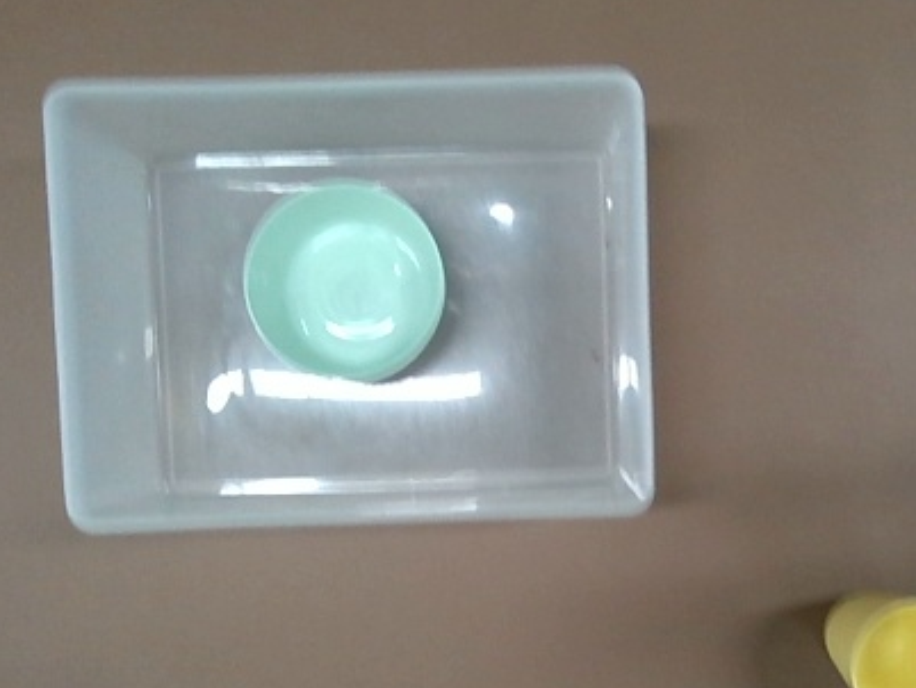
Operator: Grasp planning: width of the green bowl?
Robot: 12.5 cm
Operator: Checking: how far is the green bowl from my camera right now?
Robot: 57.2 cm
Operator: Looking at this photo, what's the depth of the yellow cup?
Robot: 53.5 cm
